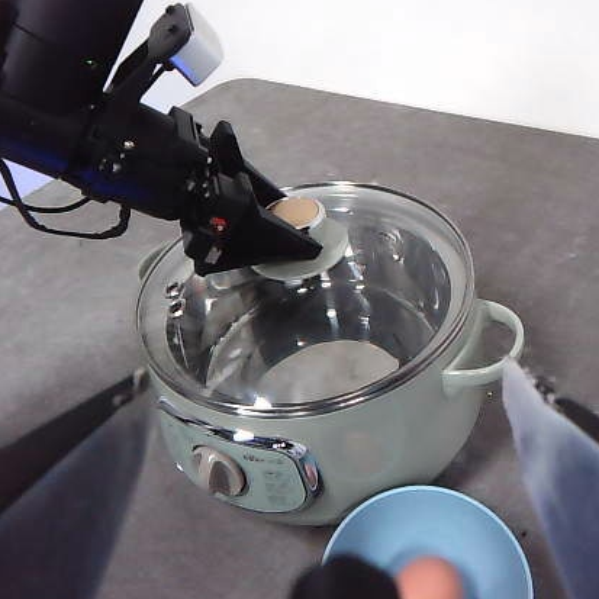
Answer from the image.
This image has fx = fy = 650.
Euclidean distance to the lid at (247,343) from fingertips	16.9 inches
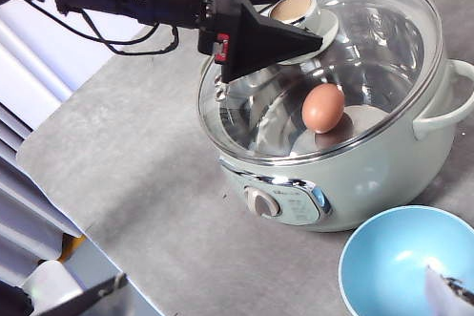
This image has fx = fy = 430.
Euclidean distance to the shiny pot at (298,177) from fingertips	9.4 inches
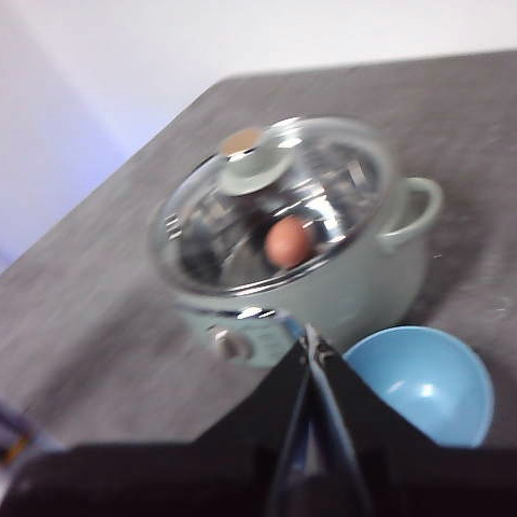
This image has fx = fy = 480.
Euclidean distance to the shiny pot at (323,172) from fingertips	15.5 inches
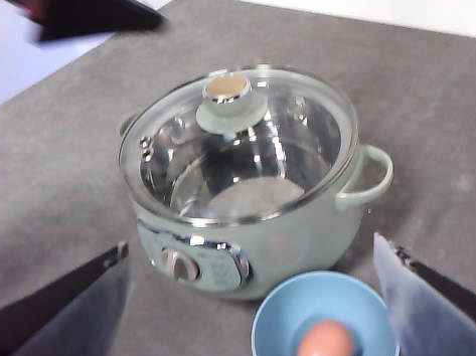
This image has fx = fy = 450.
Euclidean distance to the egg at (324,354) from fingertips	11.2 inches
